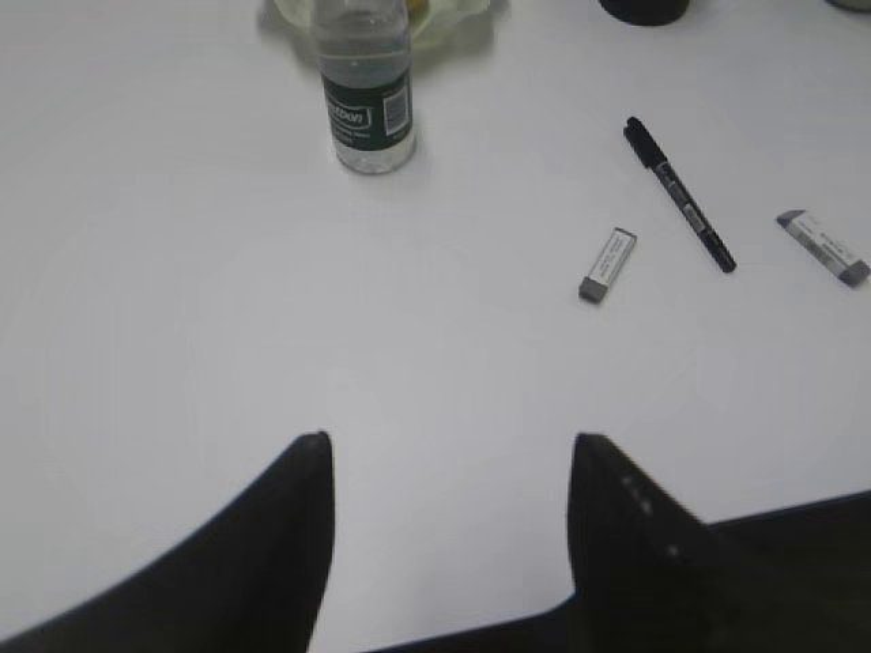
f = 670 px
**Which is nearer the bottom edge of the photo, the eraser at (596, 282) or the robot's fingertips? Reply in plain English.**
The robot's fingertips are nearer the bottom of the photo than the eraser at (596, 282).

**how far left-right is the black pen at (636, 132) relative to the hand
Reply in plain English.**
Probably 5.5 inches to the right.

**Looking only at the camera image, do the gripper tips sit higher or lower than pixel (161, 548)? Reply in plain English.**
In the camera image, the gripper tips appear higher than pixel (161, 548).

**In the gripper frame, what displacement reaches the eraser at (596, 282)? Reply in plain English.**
You'd move 3.8 inches to the right, 2.6 inches down and 11.5 inches forward.

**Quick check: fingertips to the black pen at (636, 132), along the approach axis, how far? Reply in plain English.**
Approx. 15.7 inches.

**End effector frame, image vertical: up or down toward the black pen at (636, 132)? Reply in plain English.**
Up.

